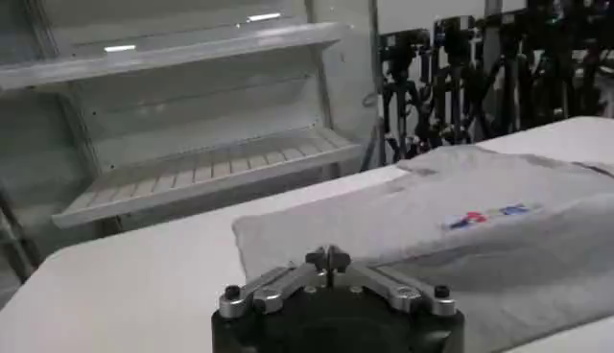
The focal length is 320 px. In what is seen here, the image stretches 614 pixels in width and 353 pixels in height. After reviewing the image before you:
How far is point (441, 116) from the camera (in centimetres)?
122.4

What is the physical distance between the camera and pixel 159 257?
1.508 ft

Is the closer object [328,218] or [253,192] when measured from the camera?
[328,218]

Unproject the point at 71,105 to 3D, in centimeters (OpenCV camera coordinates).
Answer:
(-80.6, -25.4, 107.0)

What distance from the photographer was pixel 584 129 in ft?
2.335

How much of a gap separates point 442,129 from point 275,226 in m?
0.977

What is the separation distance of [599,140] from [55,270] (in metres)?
1.001

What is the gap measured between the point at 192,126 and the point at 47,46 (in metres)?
0.501

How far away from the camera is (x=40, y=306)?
39.4cm

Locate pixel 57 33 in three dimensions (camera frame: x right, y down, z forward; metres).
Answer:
(-0.825, -0.485, 1.033)

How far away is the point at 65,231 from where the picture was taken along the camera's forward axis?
2.906 ft

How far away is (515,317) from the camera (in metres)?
0.282

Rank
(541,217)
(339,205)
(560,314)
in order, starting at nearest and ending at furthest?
1. (560,314)
2. (541,217)
3. (339,205)

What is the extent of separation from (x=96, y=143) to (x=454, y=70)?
136.8 centimetres

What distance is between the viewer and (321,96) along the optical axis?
1.305m

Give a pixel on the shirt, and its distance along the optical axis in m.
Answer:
(479,216), 0.443 m

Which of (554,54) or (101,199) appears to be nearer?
(101,199)

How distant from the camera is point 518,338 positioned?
263 mm
